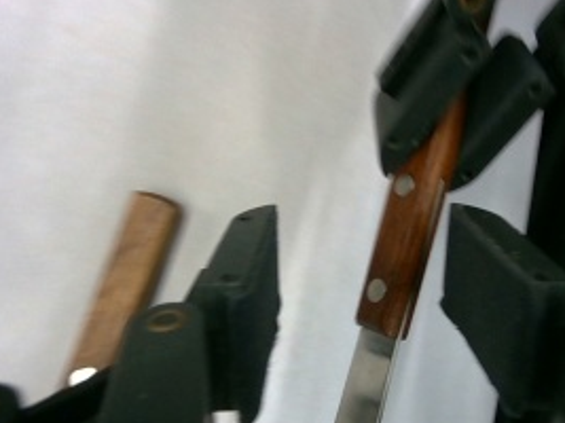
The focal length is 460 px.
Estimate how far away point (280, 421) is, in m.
0.158
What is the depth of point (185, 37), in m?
0.174
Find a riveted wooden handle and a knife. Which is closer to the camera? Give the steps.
Riveted wooden handle: pixel (407, 235), depth ~ 11.4 cm
Knife: pixel (128, 273), depth ~ 14.9 cm
Depths: 11.4 < 14.9
Closer: riveted wooden handle
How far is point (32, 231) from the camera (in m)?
0.156
